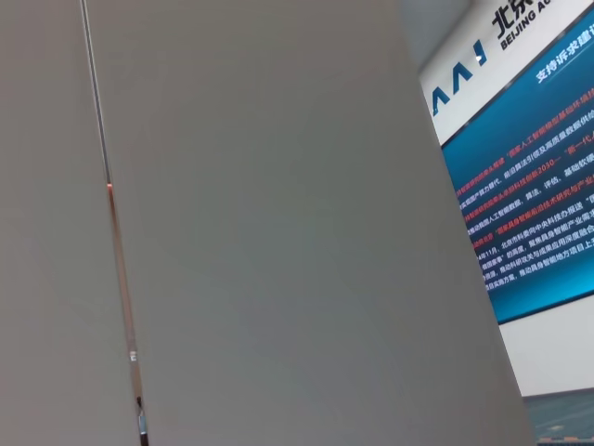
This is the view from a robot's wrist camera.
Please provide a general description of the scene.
A large, plain grey surface fills most of the view, with a narrow vertical gap running down its left part. To the right, a blue panel carries lines of white and red Chinese text beneath a white band with a logo. The view appears tilted.
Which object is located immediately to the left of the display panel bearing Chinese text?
A large, plain grey surface
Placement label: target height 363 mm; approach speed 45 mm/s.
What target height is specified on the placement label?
363 mm
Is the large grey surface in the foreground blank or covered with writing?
Blank
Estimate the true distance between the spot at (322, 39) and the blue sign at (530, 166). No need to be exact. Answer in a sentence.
I get 498 cm.
